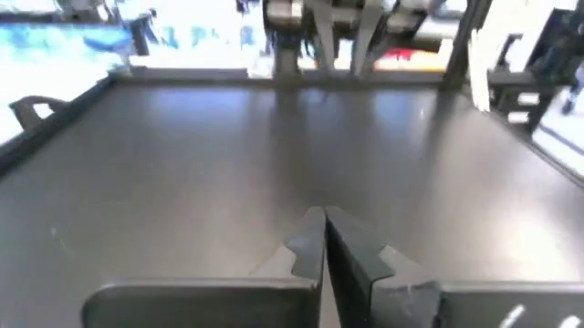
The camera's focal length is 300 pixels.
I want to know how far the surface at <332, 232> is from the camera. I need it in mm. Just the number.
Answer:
88
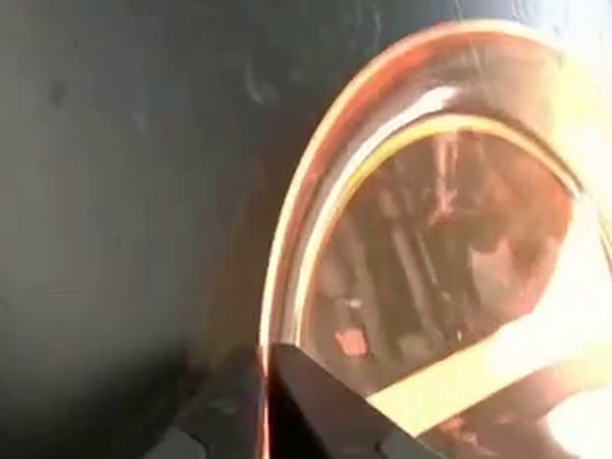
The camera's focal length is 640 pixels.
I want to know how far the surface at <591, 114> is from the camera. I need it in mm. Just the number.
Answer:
189
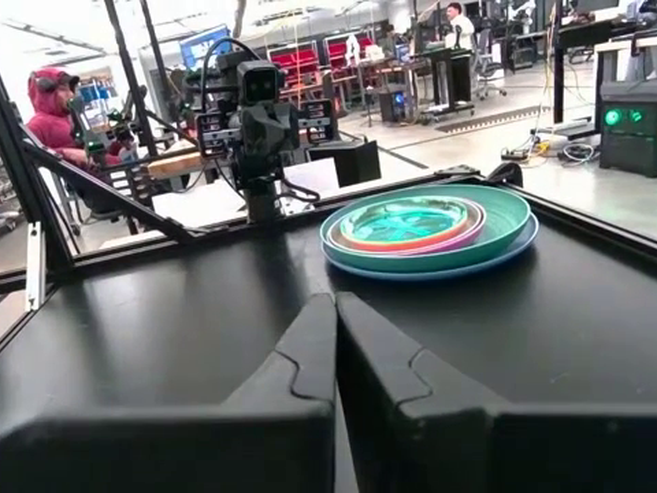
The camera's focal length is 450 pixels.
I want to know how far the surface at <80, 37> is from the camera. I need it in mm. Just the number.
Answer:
3379
